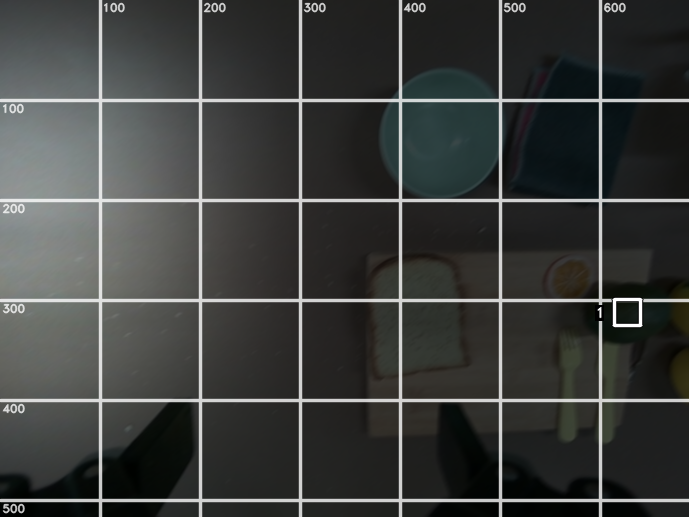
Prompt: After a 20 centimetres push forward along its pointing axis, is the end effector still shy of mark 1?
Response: yep

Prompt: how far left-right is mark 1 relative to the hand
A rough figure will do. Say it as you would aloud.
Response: thirty centimetres right

